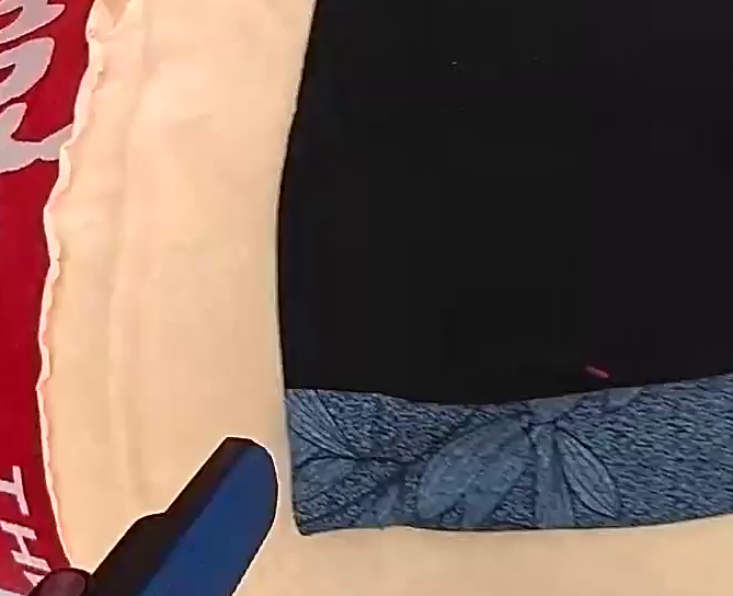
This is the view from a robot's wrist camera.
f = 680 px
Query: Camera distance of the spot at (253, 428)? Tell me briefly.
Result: 32.3 cm from the camera.
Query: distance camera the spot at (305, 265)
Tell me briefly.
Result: Looks like 31.4 cm.
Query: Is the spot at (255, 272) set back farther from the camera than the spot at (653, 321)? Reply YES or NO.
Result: YES
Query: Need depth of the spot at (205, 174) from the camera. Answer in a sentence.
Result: I'd say 36.5 cm.
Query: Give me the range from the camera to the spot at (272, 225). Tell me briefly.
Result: Maybe 34.3 cm.
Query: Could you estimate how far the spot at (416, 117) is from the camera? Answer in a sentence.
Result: I'd say 31.9 cm.
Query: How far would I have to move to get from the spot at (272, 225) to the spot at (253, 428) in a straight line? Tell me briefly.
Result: About 10.1 cm.
